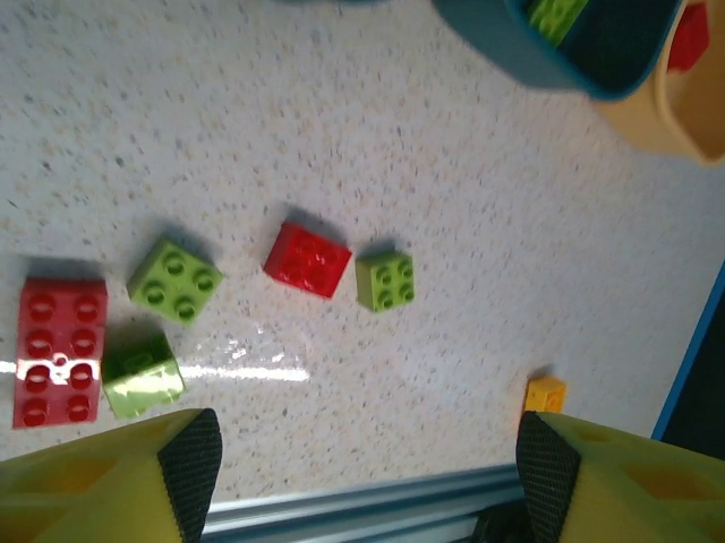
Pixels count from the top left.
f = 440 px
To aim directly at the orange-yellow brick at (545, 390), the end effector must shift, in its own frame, down.
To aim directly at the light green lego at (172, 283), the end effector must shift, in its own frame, down.
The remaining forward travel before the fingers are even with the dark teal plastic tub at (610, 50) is 26.3 cm.
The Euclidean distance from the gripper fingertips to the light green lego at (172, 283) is 14.8 cm.
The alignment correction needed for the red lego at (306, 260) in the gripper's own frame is 3.5 cm to the left and 3.3 cm down.
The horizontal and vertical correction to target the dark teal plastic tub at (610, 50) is 16.0 cm to the right and 7.2 cm up.
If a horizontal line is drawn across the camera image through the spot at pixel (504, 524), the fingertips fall above it.
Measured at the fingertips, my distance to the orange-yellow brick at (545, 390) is 36.4 cm.
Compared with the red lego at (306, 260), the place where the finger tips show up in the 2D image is lower.
